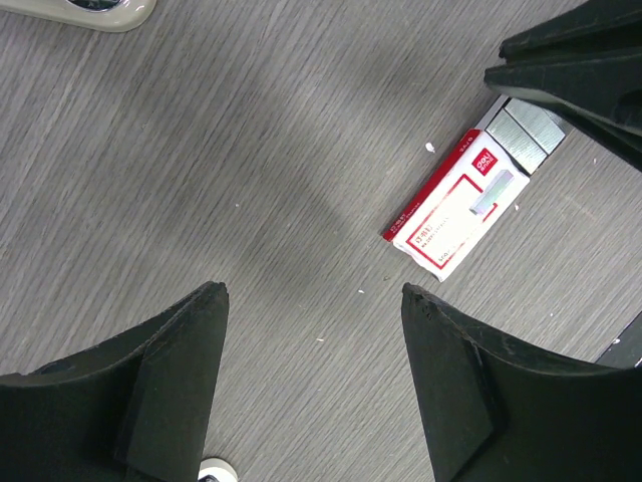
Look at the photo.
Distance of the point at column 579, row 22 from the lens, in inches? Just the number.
4.7

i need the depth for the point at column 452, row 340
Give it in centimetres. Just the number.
9.3

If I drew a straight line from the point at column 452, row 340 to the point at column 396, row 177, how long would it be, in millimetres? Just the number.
114

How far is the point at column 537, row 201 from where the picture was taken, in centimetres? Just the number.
21.2

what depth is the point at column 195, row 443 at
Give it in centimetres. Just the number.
11.0

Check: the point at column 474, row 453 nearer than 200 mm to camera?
yes

